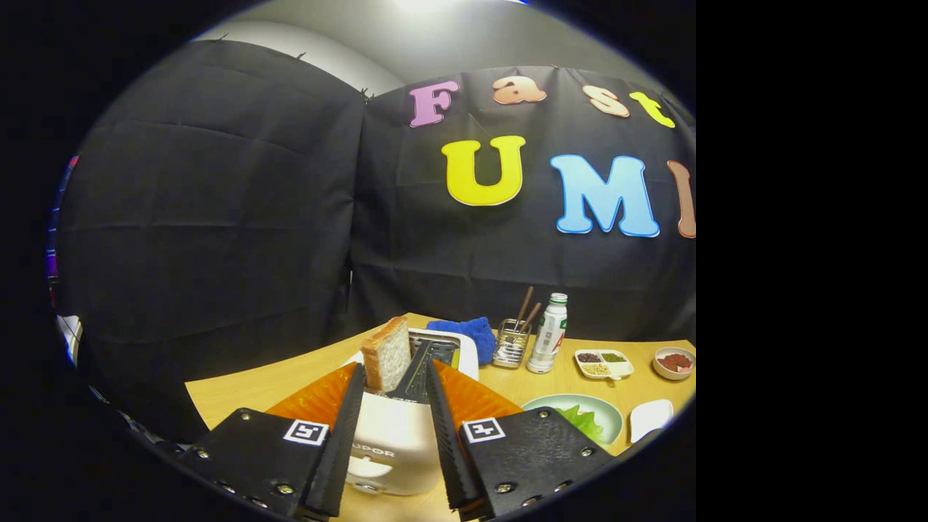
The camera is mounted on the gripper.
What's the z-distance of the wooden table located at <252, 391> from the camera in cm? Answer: 35.1 cm.
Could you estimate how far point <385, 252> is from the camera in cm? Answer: 96.3 cm.
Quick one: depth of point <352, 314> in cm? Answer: 112.2 cm.
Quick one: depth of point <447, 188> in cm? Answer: 75.5 cm.
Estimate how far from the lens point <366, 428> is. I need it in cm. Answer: 11.3 cm.
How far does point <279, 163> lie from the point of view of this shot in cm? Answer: 82.9 cm.
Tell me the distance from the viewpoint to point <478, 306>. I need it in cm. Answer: 66.6 cm.
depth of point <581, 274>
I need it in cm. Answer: 41.5 cm.
